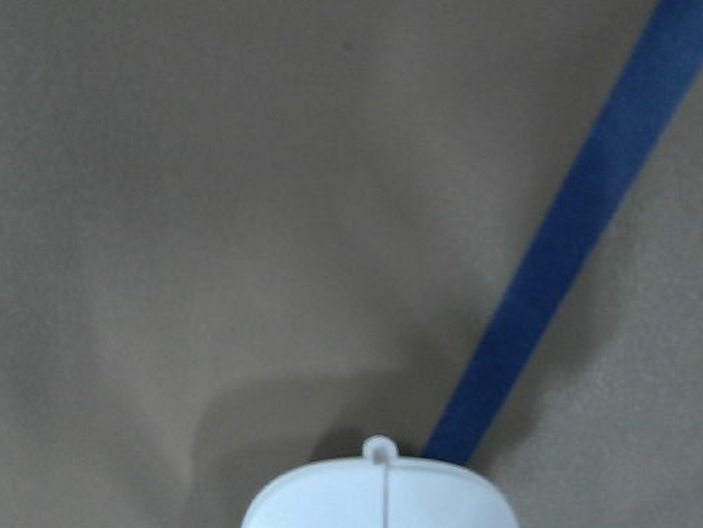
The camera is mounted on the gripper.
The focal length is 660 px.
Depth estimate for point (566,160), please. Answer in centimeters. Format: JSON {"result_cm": 10.0}
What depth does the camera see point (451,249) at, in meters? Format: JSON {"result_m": 0.108}
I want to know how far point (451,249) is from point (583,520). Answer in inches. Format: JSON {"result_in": 3.1}
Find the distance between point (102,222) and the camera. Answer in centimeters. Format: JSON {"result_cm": 10.6}
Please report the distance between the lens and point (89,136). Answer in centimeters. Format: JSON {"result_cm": 9.8}
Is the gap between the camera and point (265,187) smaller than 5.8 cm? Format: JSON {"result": false}
